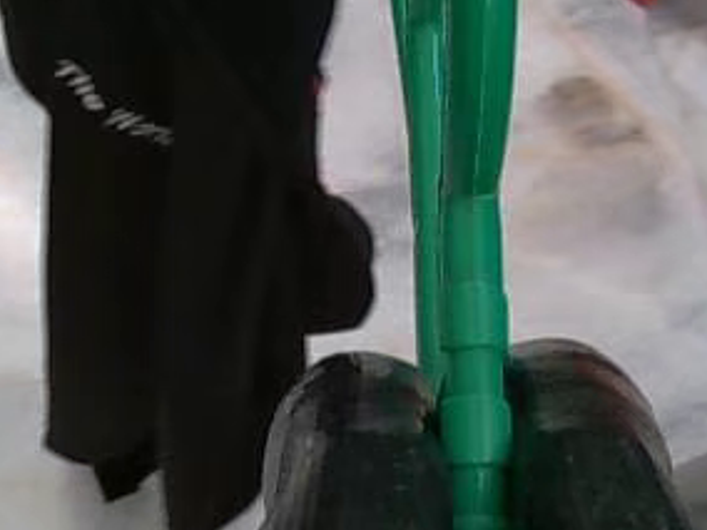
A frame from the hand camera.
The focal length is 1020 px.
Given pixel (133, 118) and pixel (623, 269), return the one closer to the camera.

pixel (133, 118)

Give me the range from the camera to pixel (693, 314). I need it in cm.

99.1

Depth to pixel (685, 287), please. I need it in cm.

100.3

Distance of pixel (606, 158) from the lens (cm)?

105.9

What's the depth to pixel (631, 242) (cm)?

101.6

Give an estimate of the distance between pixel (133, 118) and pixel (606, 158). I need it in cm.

73.3

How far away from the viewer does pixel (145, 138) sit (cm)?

43.0

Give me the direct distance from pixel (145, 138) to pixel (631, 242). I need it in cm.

69.3

